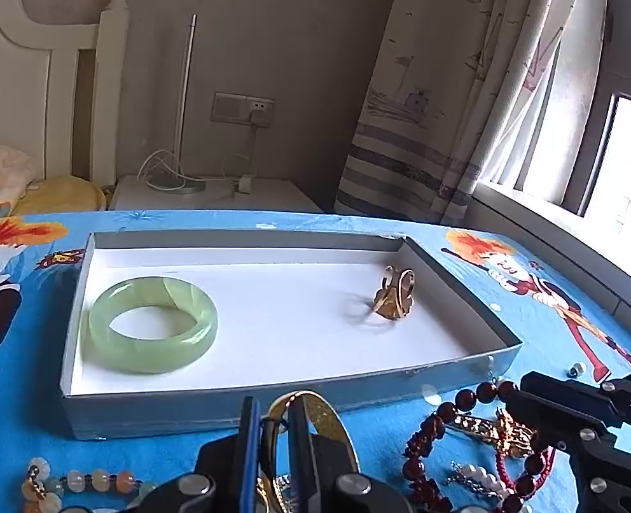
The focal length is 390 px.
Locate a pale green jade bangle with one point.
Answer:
(152,323)

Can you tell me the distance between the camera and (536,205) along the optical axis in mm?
719

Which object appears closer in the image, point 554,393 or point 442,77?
point 554,393

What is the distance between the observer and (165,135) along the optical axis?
99.5 centimetres

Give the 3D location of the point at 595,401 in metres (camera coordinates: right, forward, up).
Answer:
(0.136, 0.142, -0.061)

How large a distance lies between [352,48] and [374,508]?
4.018 ft

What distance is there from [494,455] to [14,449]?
0.259 meters

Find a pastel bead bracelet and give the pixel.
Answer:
(72, 483)

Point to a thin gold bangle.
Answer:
(327,422)

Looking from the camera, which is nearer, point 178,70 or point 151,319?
point 151,319

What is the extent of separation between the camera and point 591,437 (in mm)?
124

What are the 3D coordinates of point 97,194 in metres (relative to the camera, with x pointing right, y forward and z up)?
(-0.519, 0.836, 0.166)

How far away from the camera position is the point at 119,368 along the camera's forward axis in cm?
18.8

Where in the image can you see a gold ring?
(394, 292)

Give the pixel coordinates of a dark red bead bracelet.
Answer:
(429, 442)

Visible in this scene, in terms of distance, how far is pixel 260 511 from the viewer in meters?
0.130

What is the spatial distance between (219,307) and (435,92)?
812 mm

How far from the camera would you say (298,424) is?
0.098m

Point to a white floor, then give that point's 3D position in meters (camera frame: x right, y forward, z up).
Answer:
(289, 335), at (-0.017, 0.254, -0.051)

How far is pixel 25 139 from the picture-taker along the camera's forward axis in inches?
31.53

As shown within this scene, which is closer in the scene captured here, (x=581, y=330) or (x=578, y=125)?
(x=581, y=330)

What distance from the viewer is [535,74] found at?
624mm

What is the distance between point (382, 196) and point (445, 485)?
809mm
